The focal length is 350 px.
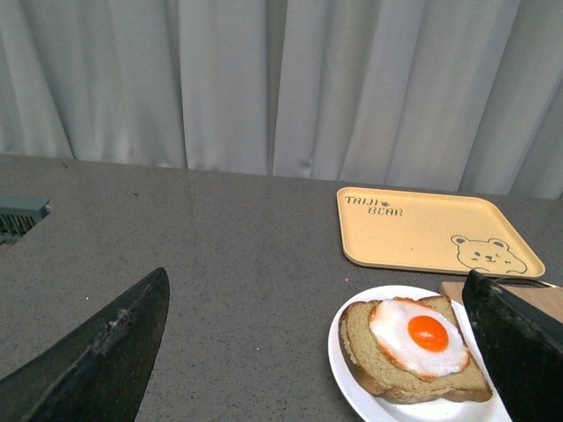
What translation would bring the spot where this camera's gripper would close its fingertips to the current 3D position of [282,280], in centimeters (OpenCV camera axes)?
(-0.8, 7.2, 39.2)

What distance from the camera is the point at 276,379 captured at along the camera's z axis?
1.199ft

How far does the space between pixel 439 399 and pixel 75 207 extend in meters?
0.633

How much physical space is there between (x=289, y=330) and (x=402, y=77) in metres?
0.470

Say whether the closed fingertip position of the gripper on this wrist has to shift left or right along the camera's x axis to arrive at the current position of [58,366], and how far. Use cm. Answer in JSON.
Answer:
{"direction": "left", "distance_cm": 5.0}

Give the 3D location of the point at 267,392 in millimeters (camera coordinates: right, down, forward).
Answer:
(-13, 178, 353)

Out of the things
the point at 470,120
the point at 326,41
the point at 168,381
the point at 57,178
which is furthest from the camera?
the point at 57,178

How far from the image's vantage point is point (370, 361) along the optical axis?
0.333 meters

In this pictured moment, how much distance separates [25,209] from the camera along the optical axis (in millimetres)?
614

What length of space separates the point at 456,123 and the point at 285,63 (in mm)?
342

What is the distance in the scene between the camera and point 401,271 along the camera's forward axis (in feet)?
1.723

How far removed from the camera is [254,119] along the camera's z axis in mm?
697

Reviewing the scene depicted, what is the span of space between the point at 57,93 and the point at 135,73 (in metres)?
0.194

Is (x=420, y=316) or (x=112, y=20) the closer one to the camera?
(x=420, y=316)

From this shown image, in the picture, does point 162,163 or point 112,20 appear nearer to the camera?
point 112,20

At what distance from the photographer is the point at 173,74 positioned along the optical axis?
0.674 meters

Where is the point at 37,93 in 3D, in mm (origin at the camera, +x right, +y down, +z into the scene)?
(-484, -244, 692)

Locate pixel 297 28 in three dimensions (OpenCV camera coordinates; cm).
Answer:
(2.8, -31.6, 58.9)

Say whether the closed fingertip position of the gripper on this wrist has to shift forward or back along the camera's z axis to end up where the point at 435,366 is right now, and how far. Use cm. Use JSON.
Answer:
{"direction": "forward", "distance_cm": 23.2}

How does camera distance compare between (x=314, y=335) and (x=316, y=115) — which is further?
(x=316, y=115)

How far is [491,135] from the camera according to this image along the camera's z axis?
0.692 m

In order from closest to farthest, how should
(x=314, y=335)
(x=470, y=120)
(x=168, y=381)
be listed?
1. (x=168, y=381)
2. (x=314, y=335)
3. (x=470, y=120)

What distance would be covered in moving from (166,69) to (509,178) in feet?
2.367

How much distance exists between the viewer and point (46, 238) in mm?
549

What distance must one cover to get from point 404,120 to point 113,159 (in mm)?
628

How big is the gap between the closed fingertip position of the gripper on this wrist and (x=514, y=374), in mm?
52

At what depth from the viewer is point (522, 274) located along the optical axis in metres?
0.520
